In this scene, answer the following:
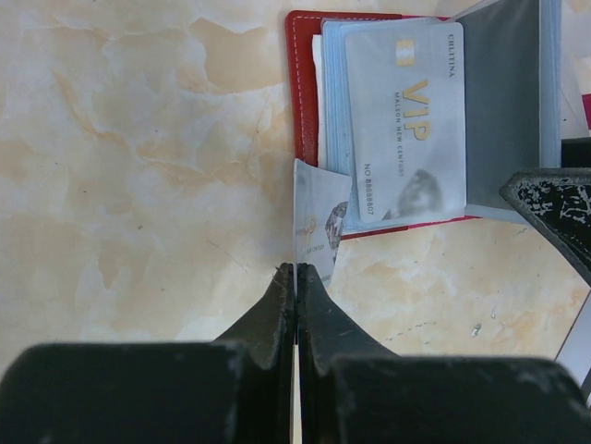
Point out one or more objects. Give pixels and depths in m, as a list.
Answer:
- silver plastic VIP credit card [319,217]: 0.170 m
- marble-patterned bench [83,139]: 0.155 m

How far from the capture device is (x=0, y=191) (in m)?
0.15

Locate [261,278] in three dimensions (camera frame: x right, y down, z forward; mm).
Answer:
(-16, 27, 187)

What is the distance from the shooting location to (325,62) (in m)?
0.17

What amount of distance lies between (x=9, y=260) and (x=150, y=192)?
0.189 ft

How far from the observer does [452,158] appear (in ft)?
0.63

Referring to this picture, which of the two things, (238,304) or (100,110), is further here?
(238,304)

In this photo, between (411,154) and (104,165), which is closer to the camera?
(104,165)

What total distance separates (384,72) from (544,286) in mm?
176

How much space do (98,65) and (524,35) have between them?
165 mm

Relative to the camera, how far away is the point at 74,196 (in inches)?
6.16

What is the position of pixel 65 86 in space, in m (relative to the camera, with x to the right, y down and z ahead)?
(-0.087, -0.051, 0.150)

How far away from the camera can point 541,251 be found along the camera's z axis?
24.6 centimetres

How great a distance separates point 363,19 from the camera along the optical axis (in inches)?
7.12

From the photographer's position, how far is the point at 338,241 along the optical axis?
0.611 ft

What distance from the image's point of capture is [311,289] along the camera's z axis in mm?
118

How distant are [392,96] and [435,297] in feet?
0.37
